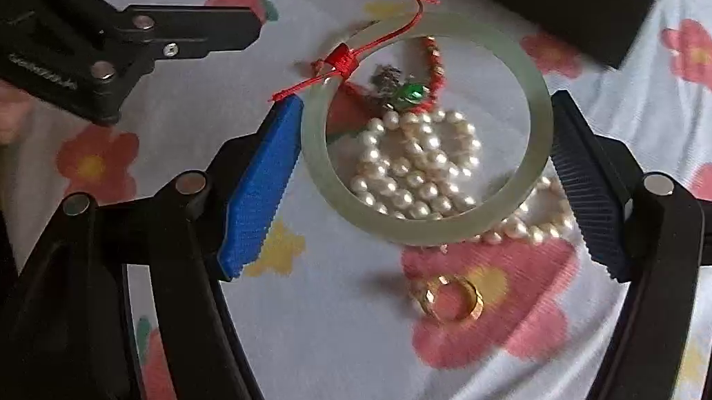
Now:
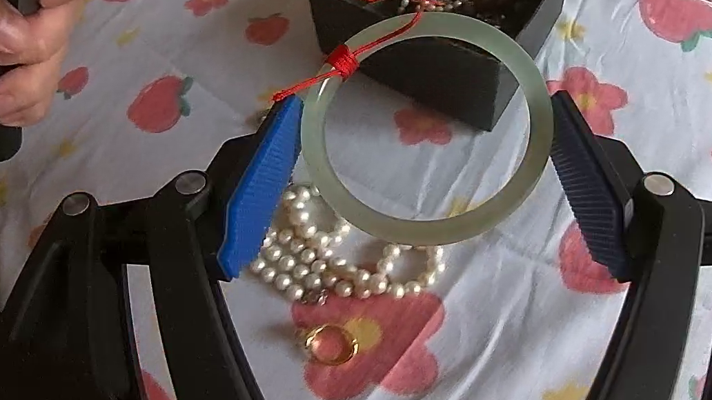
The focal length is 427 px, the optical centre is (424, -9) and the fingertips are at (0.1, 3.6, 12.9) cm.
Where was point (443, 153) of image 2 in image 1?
[574, 87]
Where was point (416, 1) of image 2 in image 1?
out of view
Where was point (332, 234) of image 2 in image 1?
[459, 166]
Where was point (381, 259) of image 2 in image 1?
[513, 199]
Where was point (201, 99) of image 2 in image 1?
[292, 4]
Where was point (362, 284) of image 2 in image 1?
[492, 227]
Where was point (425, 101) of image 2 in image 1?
[551, 28]
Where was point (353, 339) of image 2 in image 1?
[476, 293]
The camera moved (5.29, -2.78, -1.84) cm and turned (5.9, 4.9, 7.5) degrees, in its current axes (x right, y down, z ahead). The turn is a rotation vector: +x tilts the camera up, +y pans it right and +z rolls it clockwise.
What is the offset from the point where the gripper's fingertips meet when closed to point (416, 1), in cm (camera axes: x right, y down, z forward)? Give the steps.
Match in image 1: out of view, so can't triangulate
Depth by eye: about 28.1 cm
Right of the camera = (x - centre x) * depth / focal length = (416 - 424) * 28.1 / 427 = -0.5 cm
Down from the camera = (y - centre y) * depth / focal length = (1 - (-9)) * 28.1 / 427 = 0.7 cm
From the fingertips = (right, down, depth) - fingertips = (-0.5, 0.7, 28.1) - (0.1, 3.6, 12.9) = (-0.6, -2.9, 15.2) cm
Between the fingers? no
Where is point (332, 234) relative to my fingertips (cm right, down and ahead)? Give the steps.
Match in image 1: (459, 166)
Lens distortion: too large to triangulate
Depth by eye: about 17.0 cm
Right of the camera: about -4.3 cm
Down from the camera: about 11.2 cm
From the fingertips = (right, down, depth) - fingertips = (-4.3, 11.2, 17.0) - (0.1, 3.6, 12.9) = (-4.4, 7.6, 4.1) cm
Between the fingers? no
